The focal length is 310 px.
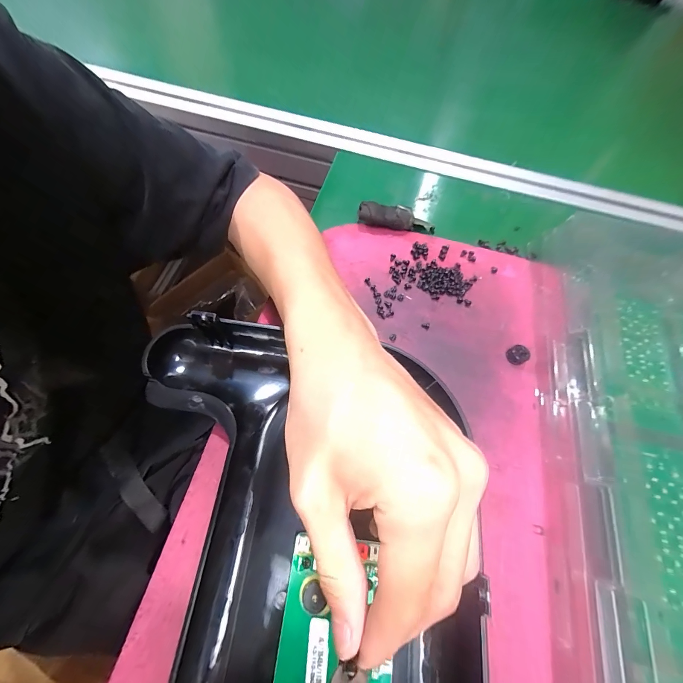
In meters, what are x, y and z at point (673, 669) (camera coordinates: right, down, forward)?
(0.168, 0.165, 0.157)

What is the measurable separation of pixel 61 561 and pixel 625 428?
1.592ft

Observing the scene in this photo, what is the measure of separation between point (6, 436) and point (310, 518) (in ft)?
0.756

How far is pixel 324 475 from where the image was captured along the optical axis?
0.117 metres

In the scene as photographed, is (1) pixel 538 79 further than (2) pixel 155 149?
Yes

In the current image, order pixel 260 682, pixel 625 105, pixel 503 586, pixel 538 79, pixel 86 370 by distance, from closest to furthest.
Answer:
pixel 503 586 < pixel 260 682 < pixel 86 370 < pixel 538 79 < pixel 625 105

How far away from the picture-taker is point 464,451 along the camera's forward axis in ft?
0.366

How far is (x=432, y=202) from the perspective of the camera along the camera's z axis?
12.84 inches

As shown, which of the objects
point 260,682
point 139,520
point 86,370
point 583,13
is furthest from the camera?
point 583,13

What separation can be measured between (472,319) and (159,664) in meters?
0.295

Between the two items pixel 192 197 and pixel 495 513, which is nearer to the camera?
pixel 495 513

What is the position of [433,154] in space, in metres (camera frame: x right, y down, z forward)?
(0.106, -0.215, 0.358)

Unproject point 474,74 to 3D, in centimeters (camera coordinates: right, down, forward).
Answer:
(23.4, -46.9, 54.8)

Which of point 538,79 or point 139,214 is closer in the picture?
point 139,214

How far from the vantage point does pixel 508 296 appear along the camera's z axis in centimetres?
27.3

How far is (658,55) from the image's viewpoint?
625 mm

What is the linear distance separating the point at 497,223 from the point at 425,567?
315 millimetres

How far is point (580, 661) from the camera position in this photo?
16.7 cm

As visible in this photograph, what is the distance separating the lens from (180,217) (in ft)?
0.795

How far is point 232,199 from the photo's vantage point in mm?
252

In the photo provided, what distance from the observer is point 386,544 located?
102mm

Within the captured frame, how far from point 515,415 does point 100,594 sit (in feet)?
1.365

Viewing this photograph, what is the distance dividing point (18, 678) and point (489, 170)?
1.045 metres
